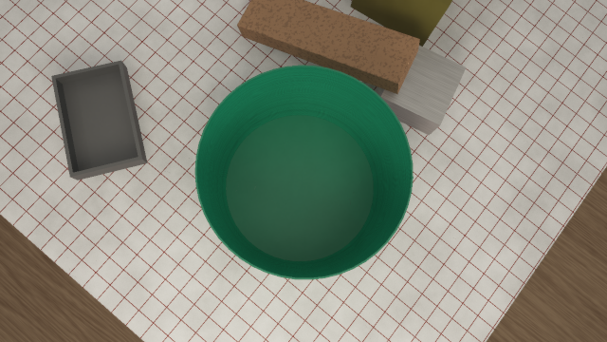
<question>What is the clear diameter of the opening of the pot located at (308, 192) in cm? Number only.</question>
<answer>21</answer>
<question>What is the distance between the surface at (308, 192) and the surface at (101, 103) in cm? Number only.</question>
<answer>27</answer>
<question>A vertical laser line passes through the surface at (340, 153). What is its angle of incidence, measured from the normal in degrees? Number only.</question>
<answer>0</answer>
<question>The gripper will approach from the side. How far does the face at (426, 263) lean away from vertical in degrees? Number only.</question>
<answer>90</answer>
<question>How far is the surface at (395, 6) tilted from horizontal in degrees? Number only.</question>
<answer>90</answer>
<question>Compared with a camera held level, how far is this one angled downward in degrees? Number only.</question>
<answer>78</answer>
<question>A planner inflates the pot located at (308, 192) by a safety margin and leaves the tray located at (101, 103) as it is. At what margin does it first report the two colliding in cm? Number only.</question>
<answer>9</answer>
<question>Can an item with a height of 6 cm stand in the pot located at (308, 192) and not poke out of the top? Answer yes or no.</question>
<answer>yes</answer>
